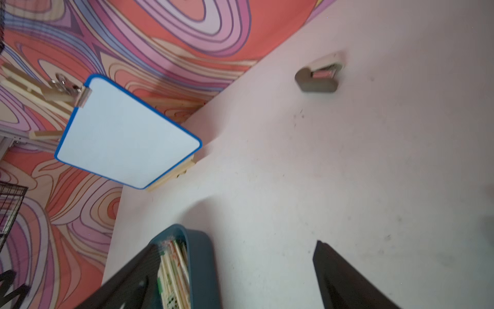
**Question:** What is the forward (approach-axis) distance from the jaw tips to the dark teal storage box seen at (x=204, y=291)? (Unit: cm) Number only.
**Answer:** 9.3

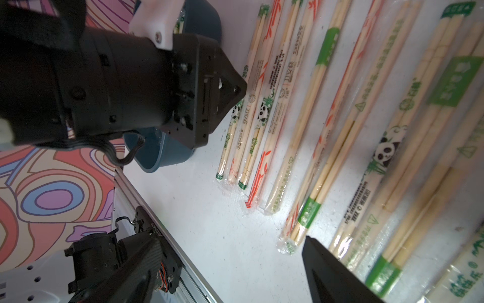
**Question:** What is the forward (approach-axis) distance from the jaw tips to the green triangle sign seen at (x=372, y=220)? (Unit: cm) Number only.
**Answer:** 3.4

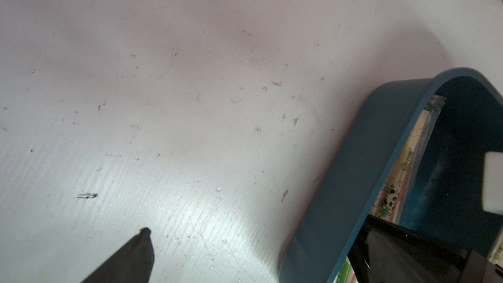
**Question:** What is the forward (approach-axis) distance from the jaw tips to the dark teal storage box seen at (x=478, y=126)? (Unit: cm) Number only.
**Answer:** 13.2

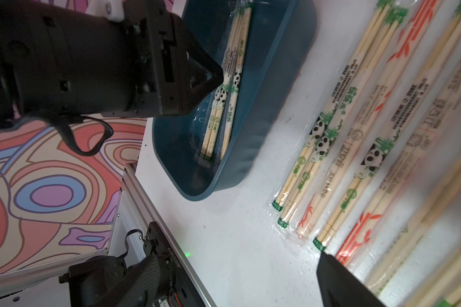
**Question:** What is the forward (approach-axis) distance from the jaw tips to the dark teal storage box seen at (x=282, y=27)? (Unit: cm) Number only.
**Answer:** 11.6

